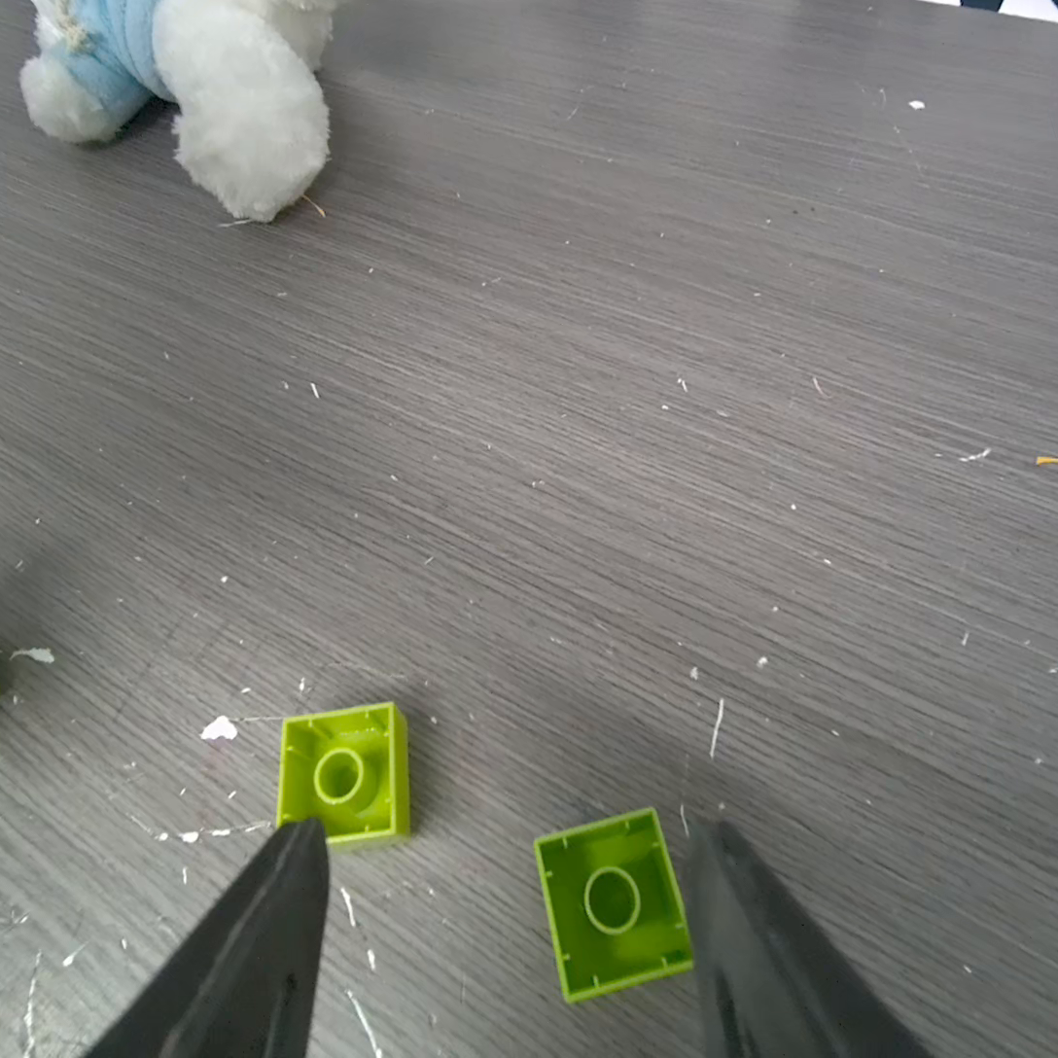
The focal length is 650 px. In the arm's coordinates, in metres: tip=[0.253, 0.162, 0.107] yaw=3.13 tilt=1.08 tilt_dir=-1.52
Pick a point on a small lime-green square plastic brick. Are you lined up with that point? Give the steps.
Small lime-green square plastic brick: pixel (606, 873)
Spot straight below the gripper: (555, 900)
Offset right in the picture: about 0.012 m
Offset up in the picture: about 0.005 m
Picture right, in the arm's axes = (cos(yaw), sin(yaw)) = (cos(3.13), sin(3.13)) = (-1.000, 0.012)
Picture up, in the arm's axes = (-sin(yaw), cos(yaw)) = (-0.012, -1.000)
Move = offset right * picture right + offset up * picture up = 0.012 * (-1.000, 0.012) + 0.005 * (-0.012, -1.000) = (-0.012, -0.005) m
Goal = tip + move = (0.253, 0.162) + (-0.012, -0.005) = (0.241, 0.157) m
Length of the move = sqrt((-0.012)^2 + (-0.005)^2) = 0.013 m
Lined up (within 0.02 m)? 0.013 < 0.02, so yes
